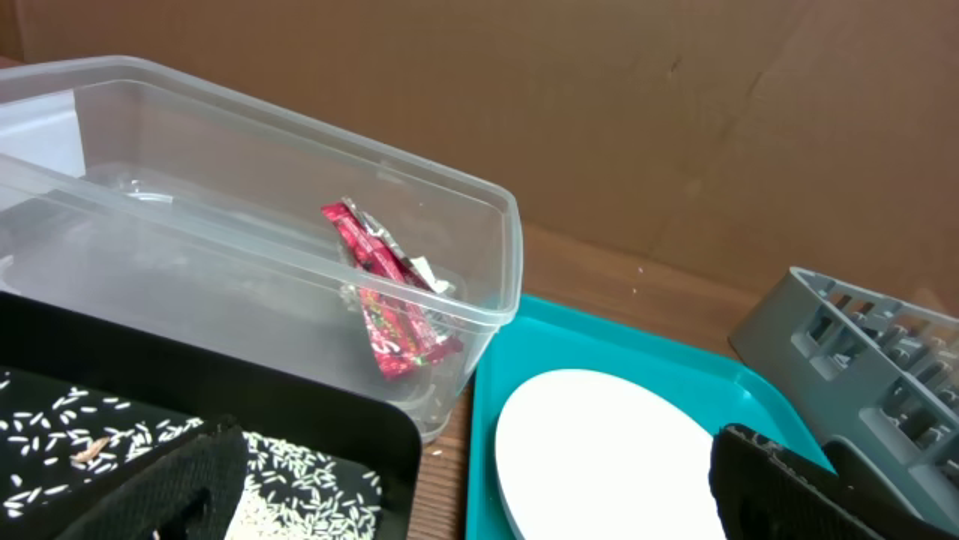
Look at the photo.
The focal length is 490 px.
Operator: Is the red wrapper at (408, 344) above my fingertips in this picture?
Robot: Yes.
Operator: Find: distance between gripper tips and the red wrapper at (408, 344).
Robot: Around 16.2 cm.
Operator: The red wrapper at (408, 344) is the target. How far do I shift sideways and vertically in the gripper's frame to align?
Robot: Left by 3.7 cm / down by 7.3 cm.
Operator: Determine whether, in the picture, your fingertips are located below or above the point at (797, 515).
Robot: Above.
